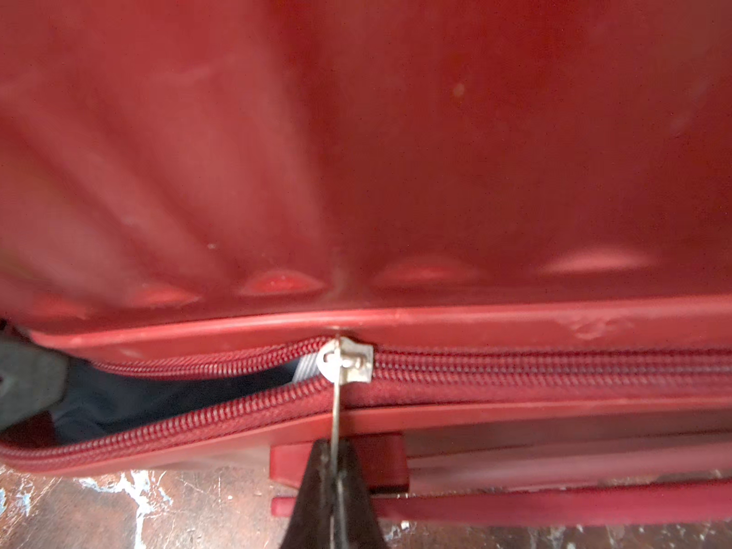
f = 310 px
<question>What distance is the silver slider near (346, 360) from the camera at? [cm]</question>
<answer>7.8</answer>
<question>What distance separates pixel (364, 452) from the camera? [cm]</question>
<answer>8.7</answer>
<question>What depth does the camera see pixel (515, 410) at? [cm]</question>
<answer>8.1</answer>
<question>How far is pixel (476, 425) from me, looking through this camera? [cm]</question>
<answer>9.0</answer>
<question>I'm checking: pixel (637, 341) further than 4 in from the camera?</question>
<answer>No.</answer>
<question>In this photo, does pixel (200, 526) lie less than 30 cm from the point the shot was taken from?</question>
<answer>Yes.</answer>
